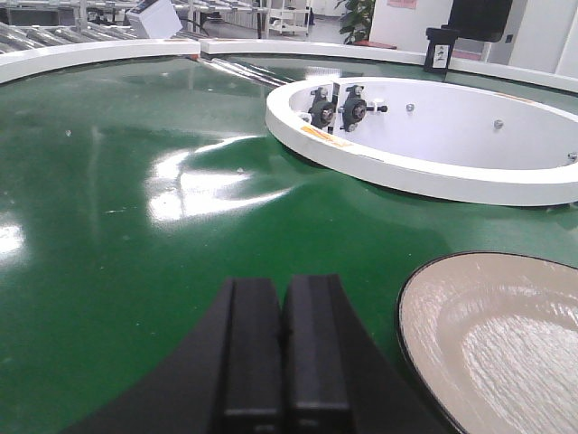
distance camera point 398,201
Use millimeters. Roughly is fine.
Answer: about 523 millimetres
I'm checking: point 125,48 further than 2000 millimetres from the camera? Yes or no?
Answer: no
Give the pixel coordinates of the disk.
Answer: 506,352
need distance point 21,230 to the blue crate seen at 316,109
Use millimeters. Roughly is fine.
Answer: I can't tell, because I don't see any blue crate.
